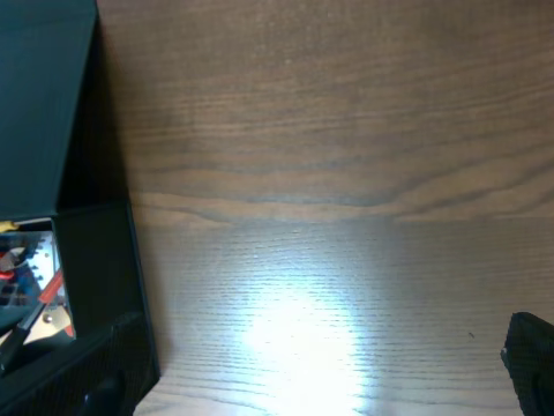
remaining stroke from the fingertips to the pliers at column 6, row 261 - 22.4 cm
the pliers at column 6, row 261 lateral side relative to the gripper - left
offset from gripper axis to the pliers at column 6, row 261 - 30.3 cm left; 12.3 cm down
